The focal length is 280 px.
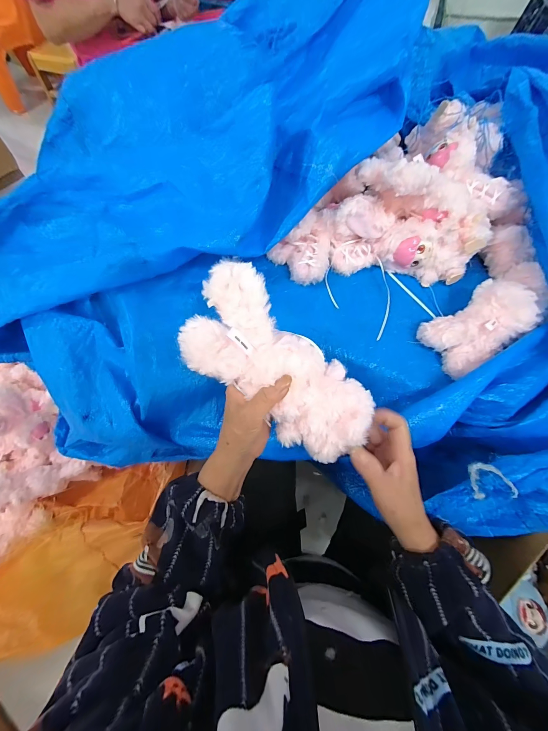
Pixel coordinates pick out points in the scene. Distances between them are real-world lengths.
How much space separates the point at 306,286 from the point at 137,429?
0.33 metres

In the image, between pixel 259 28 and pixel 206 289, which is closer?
pixel 206 289

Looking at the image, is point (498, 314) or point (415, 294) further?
point (415, 294)

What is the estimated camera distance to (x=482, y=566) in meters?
0.27

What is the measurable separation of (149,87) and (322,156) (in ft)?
1.03

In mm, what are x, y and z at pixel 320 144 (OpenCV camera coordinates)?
(64, -304, 389)

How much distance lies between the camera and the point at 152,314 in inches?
16.16

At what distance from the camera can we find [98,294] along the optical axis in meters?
0.45

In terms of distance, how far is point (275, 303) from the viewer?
0.43 metres

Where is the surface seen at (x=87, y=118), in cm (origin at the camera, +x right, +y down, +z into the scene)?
(-31.8, -42.1, 48.2)

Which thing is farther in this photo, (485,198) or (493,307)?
(485,198)

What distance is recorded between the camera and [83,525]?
1.886 feet

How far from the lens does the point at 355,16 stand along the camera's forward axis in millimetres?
375

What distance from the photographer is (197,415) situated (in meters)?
0.43

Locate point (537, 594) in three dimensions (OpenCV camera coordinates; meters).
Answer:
(0.598, 0.521, 0.642)

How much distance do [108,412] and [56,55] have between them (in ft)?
7.16

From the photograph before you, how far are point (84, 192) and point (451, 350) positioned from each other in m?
0.58

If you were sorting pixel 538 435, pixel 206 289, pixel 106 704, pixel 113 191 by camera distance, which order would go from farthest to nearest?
pixel 113 191 → pixel 538 435 → pixel 206 289 → pixel 106 704

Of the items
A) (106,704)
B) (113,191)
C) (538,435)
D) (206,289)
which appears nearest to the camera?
(106,704)

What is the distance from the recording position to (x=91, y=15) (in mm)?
840

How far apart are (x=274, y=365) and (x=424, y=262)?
0.33 m

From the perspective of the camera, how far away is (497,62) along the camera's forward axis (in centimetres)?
58.4

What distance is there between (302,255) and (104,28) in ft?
3.75
